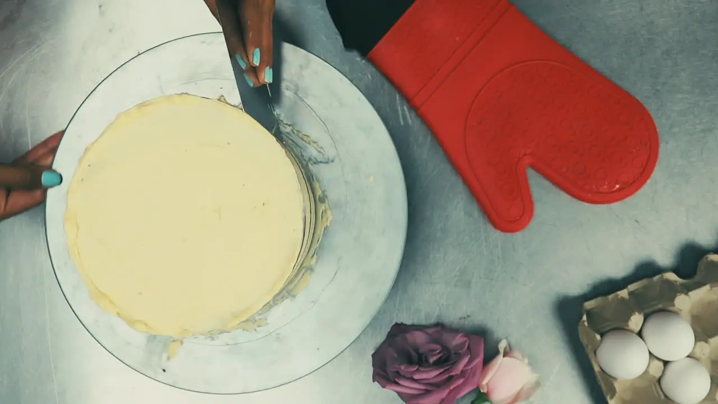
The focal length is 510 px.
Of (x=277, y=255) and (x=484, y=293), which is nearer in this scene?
(x=277, y=255)

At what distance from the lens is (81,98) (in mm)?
555

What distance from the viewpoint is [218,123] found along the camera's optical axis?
1.09 feet

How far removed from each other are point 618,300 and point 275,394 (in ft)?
1.14

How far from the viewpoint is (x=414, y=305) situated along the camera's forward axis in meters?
0.52

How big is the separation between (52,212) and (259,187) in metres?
0.24

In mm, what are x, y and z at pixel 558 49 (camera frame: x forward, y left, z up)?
(510, -198, 152)

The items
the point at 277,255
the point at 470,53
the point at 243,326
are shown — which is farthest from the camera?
the point at 470,53

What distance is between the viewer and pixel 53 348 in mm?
542

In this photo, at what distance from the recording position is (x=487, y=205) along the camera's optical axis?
1.64 feet

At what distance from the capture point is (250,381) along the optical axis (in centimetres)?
43

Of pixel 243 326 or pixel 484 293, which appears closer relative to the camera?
pixel 243 326

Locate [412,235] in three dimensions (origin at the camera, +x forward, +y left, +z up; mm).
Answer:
(526, -54, -35)

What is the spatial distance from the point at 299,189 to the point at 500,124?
0.26 metres

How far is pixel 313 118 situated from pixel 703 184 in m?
0.41

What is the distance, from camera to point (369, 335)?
520 millimetres

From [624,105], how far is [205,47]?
394 millimetres

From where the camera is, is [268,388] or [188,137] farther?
[268,388]

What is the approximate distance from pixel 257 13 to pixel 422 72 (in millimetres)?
194

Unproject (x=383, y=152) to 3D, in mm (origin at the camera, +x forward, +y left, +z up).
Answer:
(424, -21, 41)

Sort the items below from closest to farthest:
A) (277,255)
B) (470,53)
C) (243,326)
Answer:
(277,255), (243,326), (470,53)

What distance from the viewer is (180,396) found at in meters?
0.52

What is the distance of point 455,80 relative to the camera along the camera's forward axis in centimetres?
51
